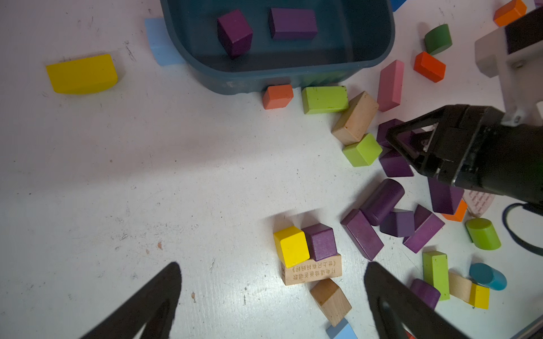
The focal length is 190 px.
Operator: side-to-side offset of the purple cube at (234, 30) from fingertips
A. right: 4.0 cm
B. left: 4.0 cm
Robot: B
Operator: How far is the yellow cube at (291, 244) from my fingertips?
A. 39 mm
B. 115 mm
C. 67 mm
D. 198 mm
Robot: B
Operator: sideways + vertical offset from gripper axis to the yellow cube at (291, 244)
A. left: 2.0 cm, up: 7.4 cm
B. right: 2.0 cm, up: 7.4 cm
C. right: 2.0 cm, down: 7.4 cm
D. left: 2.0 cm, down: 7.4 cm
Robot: C
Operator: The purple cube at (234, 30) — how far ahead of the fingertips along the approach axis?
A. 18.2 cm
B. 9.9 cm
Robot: A
